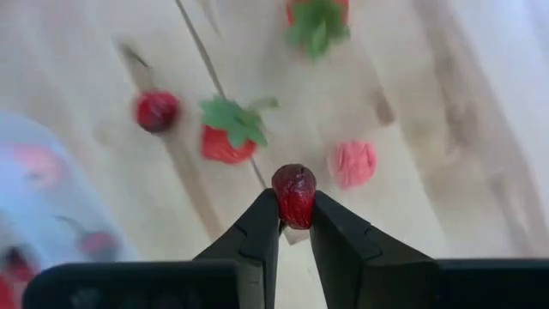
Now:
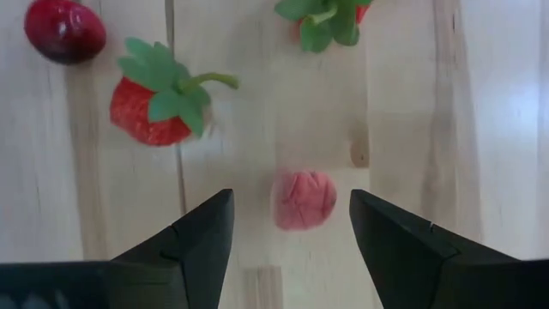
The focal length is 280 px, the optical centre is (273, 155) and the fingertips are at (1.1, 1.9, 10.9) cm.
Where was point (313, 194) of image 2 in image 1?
[358, 156]
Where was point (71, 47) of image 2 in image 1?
[165, 120]
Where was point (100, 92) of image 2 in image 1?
[187, 141]
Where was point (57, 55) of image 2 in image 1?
[154, 128]
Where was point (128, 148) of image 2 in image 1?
[221, 171]
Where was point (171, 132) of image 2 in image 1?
[246, 150]
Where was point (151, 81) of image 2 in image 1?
[222, 124]
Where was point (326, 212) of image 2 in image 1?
[372, 166]
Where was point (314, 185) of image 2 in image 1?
[356, 150]
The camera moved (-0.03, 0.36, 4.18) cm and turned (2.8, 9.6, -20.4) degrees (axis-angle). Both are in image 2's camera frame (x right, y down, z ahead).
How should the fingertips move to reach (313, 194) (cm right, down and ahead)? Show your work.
Match in image 1: (358, 156)
Lens distortion: small
With the camera's turn undone = (358, 156) rotated by (-2.8, -9.6, 20.4) degrees = (302, 190)
Shift in x = 302 - 313 = -11 px
Pixels from centre = 302 - 273 = 29 px
Depth = (focal length × move right - pixels from centre × move ahead) / shift = (280 × (-0.03) - 29 × 4.18) / (-11) = (-8.4 - 121.22) / (-11) = -129.62 / (-11) = 11.8 cm
Right of the camera = (x - centre x) × depth / focal length = (313 - 273) × 11.8 / 280 = 1.7 cm
Down from the camera = (y - centre y) × depth / focal length = (194 - 155) × 11.8 / 280 = 1.6 cm
Offset = (right, down, depth) - fingertips = (1.7, 1.6, 11.8) - (1.1, 1.9, 10.9) = (0.6, -0.3, 0.9) cm
Would closing now pinch that exact spot? maybe
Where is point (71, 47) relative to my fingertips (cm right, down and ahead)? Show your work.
Match in image 1: (165, 120)
Lens distortion: small
With the camera's turn undone = (165, 120) rotated by (-2.8, -9.6, 20.4) degrees = (128, 85)
Shift in x = 128 - 71 = 57 px
Pixels from centre = 128 - 273 = -145 px
Depth = (focal length × move right - pixels from centre × move ahead) / shift = (280 × (-0.03) - (-145) × 4.18) / 57 = (-8.4 - (-606.1)) / 57 = 597.7 / 57 = 10.5 cm
Right of the camera = (x - centre x) × depth / focal length = (71 - 273) × 10.5 / 280 = -7.6 cm
Down from the camera = (y - centre y) × depth / focal length = (47 - 155) × 10.5 / 280 = -4.0 cm
Offset = (right, down, depth) - fingertips = (-7.6, -4.0, 10.5) - (1.1, 1.9, 10.9) = (-8.7, -5.9, -0.4) cm
Would closing now pinch that exact spot? no
